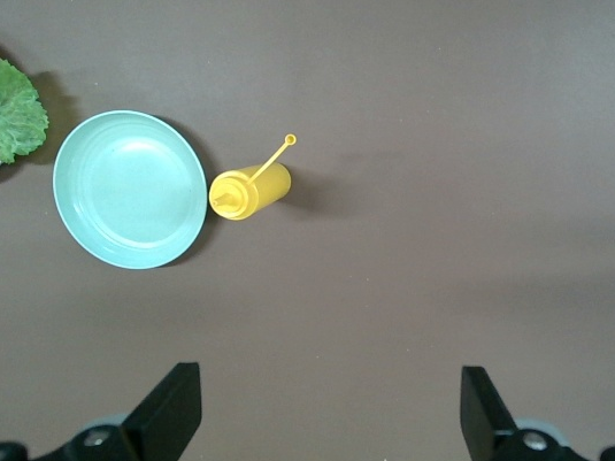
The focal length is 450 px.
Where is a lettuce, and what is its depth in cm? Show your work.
Position in the image: (16, 109)
Endpoints: (21, 71), (21, 155)
Apparent size = 155 - 71 = 84 px
Real size ~ 10.1 cm
Depth = focal length * real size / apparent size = 450 * 10.1 / 84 = 54.1 cm
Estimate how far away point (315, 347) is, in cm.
59.6
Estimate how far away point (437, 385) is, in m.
0.594
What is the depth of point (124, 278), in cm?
59.8
